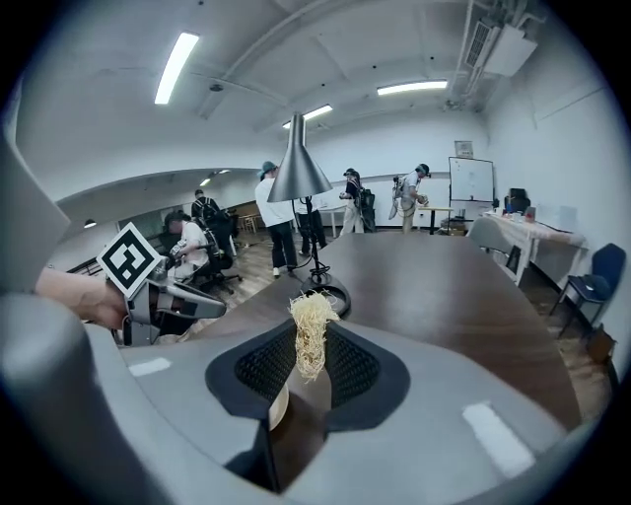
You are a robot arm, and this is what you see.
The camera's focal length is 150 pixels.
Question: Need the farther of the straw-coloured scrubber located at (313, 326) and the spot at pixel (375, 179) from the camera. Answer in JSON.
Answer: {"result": "spot at pixel (375, 179)"}

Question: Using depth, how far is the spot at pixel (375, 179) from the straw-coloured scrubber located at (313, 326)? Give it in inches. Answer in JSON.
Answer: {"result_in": 155.7}

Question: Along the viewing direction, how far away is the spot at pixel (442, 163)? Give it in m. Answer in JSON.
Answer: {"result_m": 2.335}

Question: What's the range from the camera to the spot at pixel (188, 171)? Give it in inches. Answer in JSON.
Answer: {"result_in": 95.0}

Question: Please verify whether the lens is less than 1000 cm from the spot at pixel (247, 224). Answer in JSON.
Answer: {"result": true}

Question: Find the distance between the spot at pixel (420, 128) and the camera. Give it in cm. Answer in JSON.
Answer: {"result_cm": 231.6}

